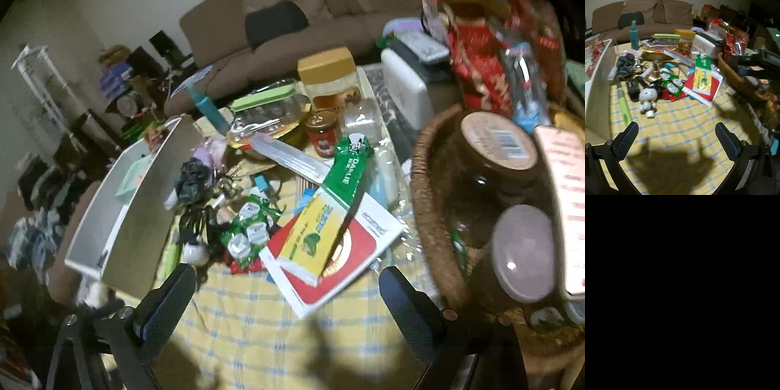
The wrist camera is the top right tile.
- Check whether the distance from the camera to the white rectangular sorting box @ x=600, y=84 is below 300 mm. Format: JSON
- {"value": true}
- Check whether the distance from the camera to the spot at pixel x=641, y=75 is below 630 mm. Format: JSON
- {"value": true}
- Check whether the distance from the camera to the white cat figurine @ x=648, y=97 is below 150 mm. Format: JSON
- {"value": false}
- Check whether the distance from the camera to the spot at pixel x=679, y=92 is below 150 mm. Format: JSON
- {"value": false}
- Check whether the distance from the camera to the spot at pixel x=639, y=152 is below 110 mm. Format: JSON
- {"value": false}
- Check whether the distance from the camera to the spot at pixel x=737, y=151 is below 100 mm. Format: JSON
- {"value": true}
